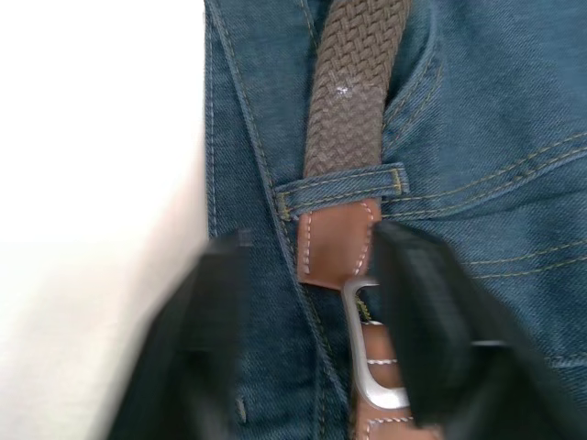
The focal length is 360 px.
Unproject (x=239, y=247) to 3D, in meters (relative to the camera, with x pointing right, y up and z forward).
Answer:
(-0.013, -0.007, 0.087)

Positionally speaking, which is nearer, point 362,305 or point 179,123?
point 362,305

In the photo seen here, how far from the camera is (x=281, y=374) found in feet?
0.383

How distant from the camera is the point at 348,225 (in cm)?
12.3

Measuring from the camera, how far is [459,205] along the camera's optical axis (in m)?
0.135

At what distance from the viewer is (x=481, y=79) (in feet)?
0.501

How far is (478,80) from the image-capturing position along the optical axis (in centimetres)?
15.3

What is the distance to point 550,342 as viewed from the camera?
4.72 inches

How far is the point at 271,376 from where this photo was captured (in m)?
0.117

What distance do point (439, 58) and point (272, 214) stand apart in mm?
96

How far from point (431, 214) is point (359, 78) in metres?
0.057

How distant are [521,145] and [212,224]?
0.412 ft

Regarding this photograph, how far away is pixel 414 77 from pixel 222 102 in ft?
0.253

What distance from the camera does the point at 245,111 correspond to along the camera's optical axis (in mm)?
144

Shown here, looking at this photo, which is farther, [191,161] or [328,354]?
[191,161]

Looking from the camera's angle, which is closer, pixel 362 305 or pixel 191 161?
pixel 362 305

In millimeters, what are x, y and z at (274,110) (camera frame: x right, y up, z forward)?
(-8, 43, 146)
